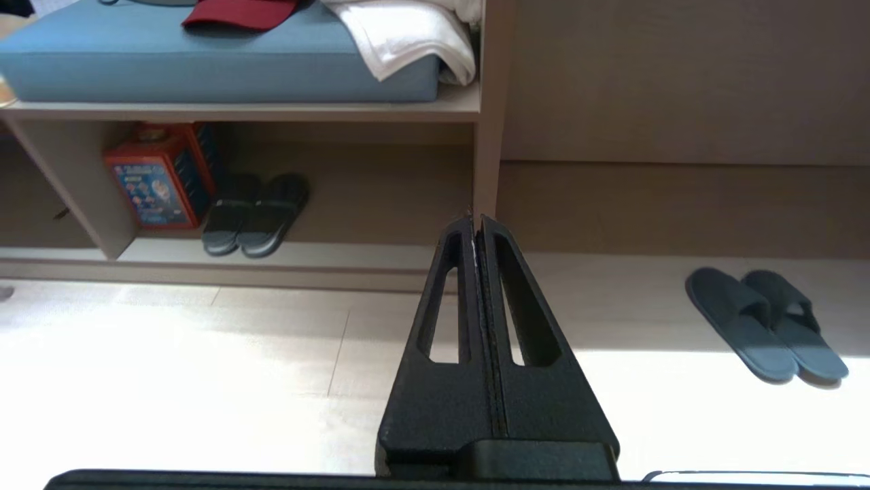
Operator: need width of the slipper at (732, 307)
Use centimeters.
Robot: Just about 10.9 cm.
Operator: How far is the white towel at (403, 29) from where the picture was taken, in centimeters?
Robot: About 64.6 cm.
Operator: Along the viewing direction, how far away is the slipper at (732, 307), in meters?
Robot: Looks like 0.862 m.
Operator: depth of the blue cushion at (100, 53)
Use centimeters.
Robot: Its depth is about 67.7 cm.
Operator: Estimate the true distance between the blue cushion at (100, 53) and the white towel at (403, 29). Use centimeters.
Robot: About 47.2 cm, straight-line.
